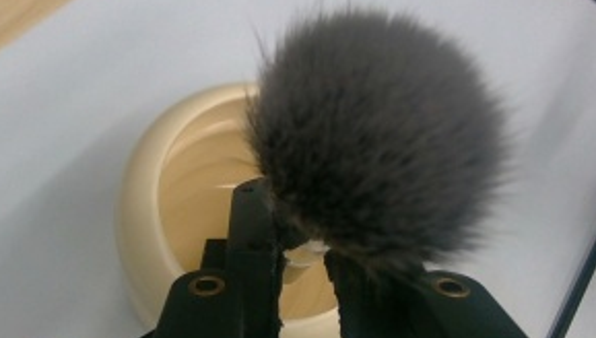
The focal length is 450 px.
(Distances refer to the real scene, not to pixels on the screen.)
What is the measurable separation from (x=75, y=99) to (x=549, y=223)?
31.0 centimetres

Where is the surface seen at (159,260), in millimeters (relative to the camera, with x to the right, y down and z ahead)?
(-41, 27, 127)

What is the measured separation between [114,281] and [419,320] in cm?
17.9

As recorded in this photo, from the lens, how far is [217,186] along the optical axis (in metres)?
0.229

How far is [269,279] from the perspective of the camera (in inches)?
3.18

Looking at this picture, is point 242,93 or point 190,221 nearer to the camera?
point 242,93

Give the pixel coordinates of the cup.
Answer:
(166, 196)

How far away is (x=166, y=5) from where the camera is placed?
286 millimetres

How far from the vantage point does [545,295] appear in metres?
0.287

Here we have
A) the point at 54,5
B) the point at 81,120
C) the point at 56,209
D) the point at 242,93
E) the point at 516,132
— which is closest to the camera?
the point at 242,93

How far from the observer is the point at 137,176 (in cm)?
13.9

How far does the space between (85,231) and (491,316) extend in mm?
199

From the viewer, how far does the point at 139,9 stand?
0.279 metres

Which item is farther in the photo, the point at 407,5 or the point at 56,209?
the point at 407,5

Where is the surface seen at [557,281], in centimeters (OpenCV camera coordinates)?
(16.5, 7.2, 29.4)

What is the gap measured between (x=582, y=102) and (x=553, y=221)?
115mm

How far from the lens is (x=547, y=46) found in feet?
1.252

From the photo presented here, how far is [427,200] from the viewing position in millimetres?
69
